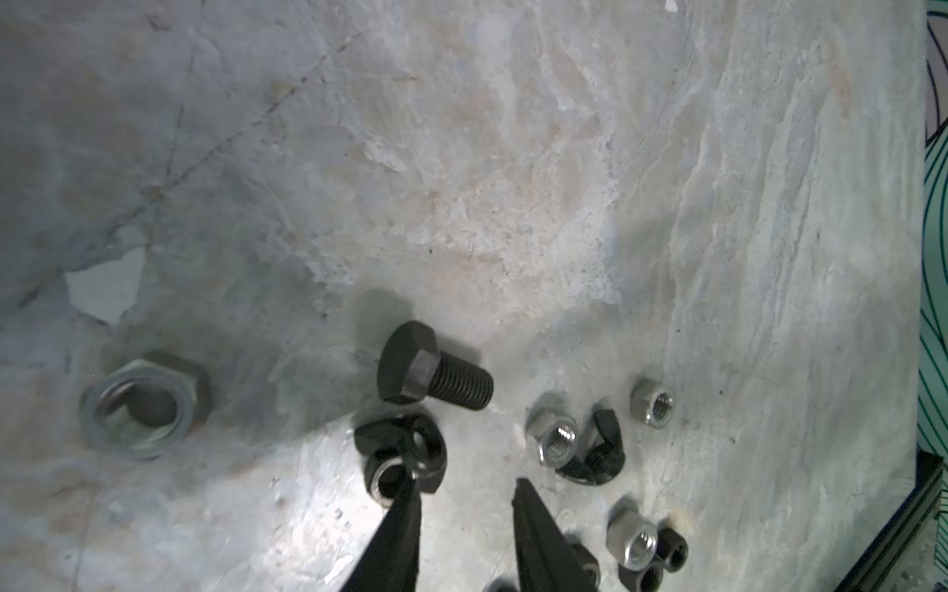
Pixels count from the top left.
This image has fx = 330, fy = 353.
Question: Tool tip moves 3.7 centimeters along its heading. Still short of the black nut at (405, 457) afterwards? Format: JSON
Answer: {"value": false}

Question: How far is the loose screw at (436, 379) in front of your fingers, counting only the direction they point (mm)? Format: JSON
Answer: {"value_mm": 28}

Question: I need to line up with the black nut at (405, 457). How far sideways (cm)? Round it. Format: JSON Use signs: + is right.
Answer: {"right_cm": -2}

